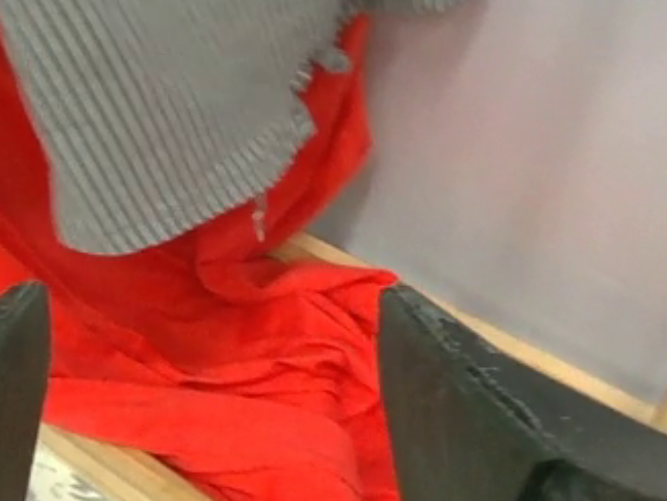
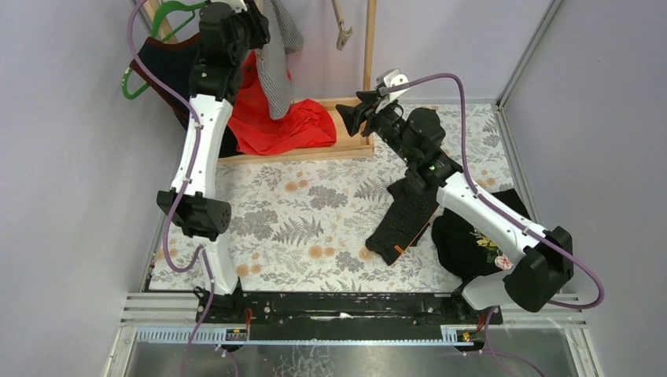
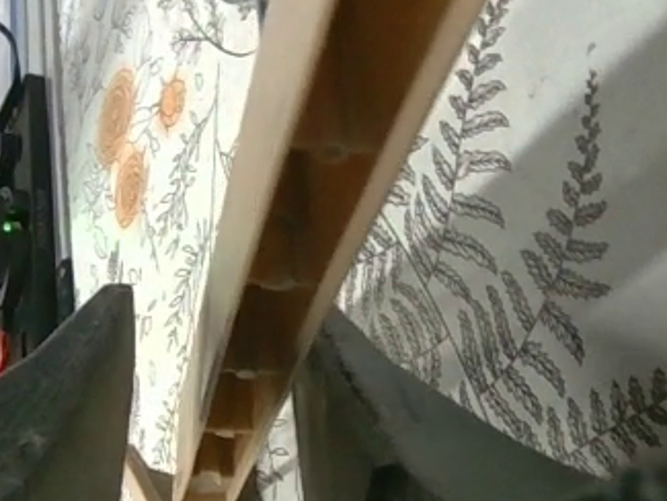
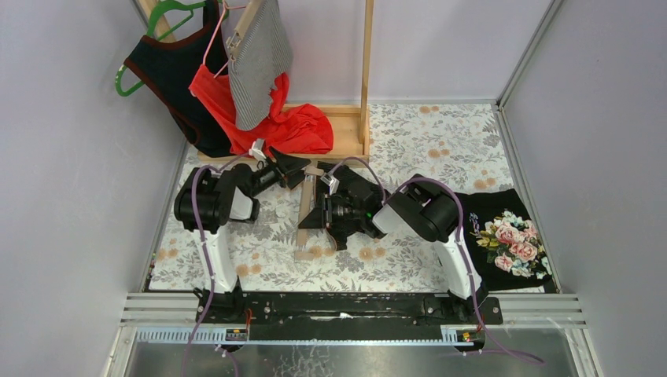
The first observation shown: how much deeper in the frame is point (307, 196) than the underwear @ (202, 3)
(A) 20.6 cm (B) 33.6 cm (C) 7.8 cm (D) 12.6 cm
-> A
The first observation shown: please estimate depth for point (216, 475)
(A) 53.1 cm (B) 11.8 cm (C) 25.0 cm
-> A
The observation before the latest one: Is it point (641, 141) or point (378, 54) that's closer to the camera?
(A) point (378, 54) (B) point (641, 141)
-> A
